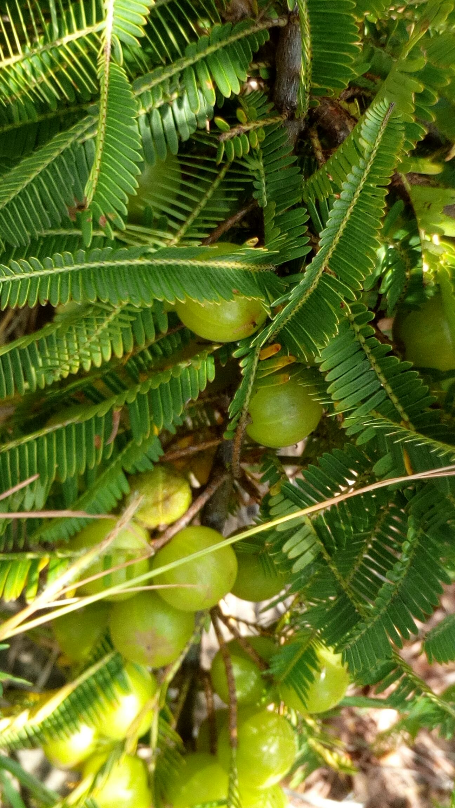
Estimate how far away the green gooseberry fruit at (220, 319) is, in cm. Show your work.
Endpoints: (179, 319), (267, 313)
True size ≈ 2.2 cm
Size in pixels = √((267 − 179)² + (319 − 313)²) = 88 px
Focal length ≈ 710 px
Depth = focal length × true size / size in pixels = 710 × 2.2 / 88 = 17.8 cm
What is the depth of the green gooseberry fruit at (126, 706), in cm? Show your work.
Endpoints: (144, 667), (112, 740)
True size ≈ 2.5 cm
Size in pixels = √((144 − 112)² + (740 − 667)²) = 80 px
Depth = focal length × true size / size in pixels = 710 × 2.5 / 80 = 22.2 cm
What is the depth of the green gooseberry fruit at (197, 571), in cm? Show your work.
Endpoints: (195, 526), (195, 612)
True size ≈ 2.4 cm
Size in pixels = 612 − 526 = 86 px
Depth = focal length × true size / size in pixels = 710 × 2.4 / 86 = 19.8 cm
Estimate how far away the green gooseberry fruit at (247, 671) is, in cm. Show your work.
Endpoints: (247, 637), (247, 705)
True size ≈ 2.2 cm
Size in pixels = 705 − 637 = 68 px
Depth = focal length × true size / size in pixels = 710 × 2.2 / 68 = 23.0 cm
